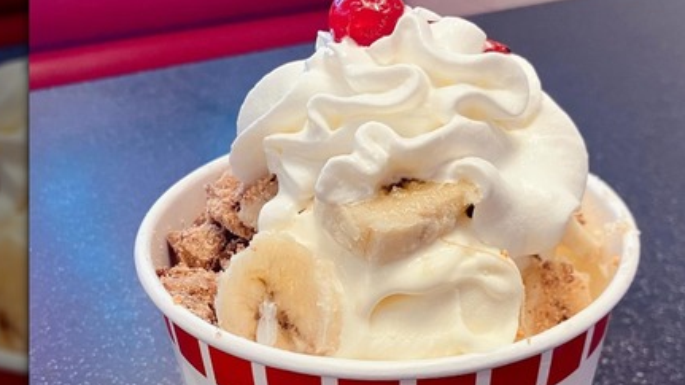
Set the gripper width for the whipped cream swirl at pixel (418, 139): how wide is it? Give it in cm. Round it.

8

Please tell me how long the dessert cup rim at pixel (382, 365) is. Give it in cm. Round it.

10

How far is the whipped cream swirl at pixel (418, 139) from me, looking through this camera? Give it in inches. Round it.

15

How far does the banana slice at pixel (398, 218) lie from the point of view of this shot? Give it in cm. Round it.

37

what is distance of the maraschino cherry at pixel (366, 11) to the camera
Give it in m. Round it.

0.36

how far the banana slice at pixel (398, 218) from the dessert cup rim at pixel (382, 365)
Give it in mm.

31

